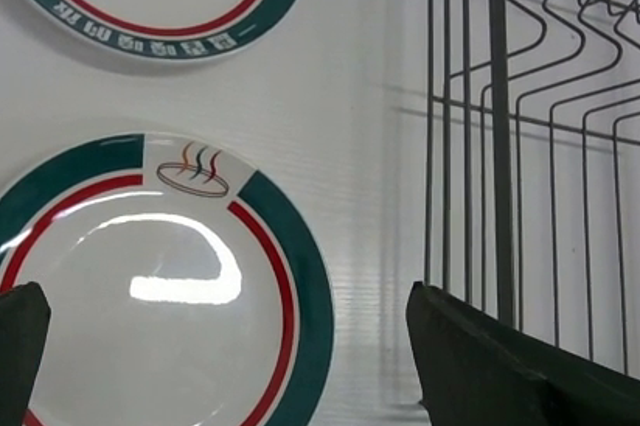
If only the left half of the picture were blacked out, would the dish rack located at (584, 213) be mostly blacked out too?
No.
Which side of the image centre is crowded by the dish rack located at (584, 213), left or right?
Right.
